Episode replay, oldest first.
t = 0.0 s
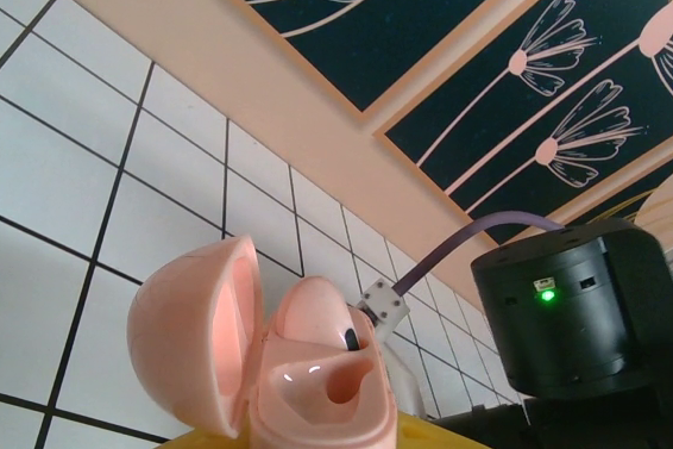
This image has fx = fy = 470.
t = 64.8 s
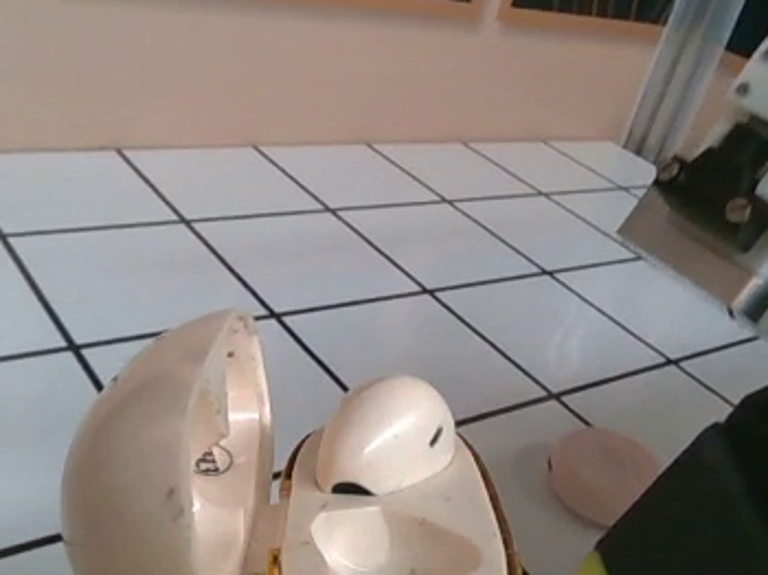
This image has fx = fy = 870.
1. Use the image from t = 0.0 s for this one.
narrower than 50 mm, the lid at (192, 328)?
Yep.
